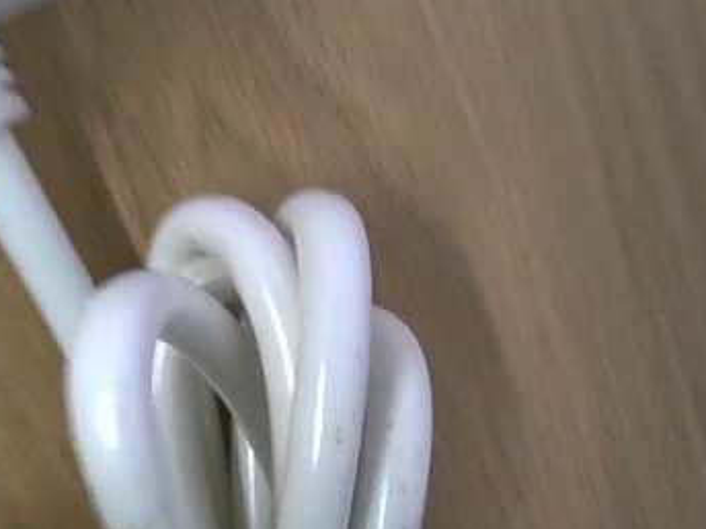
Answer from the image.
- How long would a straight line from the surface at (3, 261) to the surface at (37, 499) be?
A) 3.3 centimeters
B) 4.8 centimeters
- A)
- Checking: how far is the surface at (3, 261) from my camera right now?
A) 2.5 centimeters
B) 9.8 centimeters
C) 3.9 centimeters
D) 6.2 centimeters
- B)
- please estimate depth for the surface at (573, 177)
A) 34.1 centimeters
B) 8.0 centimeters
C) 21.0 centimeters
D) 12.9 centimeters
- D)
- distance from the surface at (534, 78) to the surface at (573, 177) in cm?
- 1.6 centimeters
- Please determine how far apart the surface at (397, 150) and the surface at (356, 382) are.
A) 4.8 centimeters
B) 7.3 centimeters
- A)
